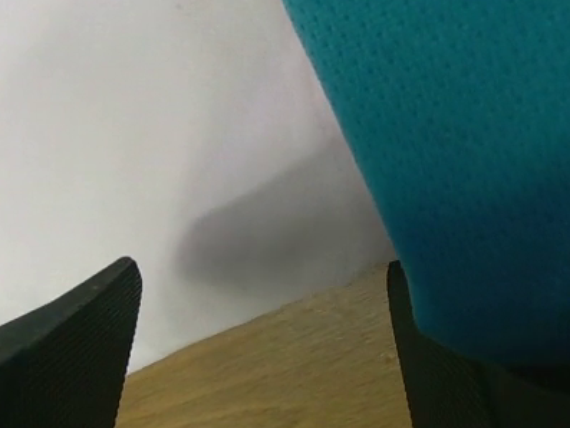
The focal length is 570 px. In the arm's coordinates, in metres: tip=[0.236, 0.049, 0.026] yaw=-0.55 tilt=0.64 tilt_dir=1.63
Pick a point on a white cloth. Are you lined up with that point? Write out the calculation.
White cloth: at (68, 79)
Going straight down, the gripper lands at: (282, 249)
Error right in the image ≈ -0.069 m
Error up in the image ≈ 0.046 m
Image right, in the arm's axes = (cos(yaw), sin(yaw)) = (cos(-0.55), sin(-0.55)) = (0.853, -0.523)
Image up, in the arm's axes = (-sin(yaw), cos(yaw)) = (0.523, 0.853)
Move = error right × image right + error up × image up = -0.069 × (0.853, -0.523) + 0.046 × (0.523, 0.853) = (-0.035, 0.075) m
Target = tip + move = (0.236, 0.049) + (-0.035, 0.075) = (0.201, 0.124) m
Distance to move = √((-0.035)² + 0.075²) = 0.083 m
Lined up (within 0.02 m)? 0.083 ≥ 0.02, so no
